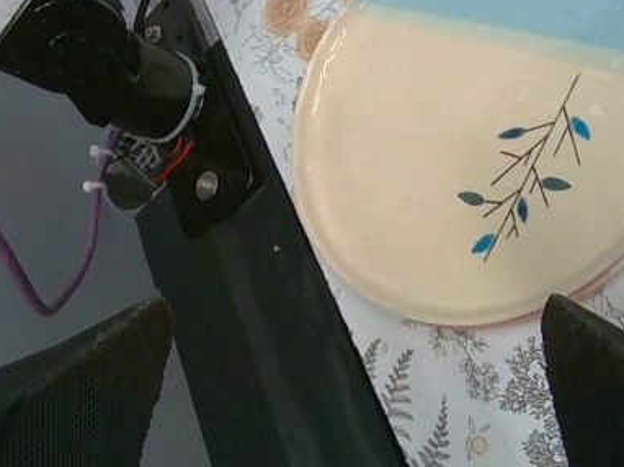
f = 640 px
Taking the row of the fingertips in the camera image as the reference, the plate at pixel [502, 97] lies above it.
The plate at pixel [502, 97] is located 7.3 inches from the end effector's fingertips.
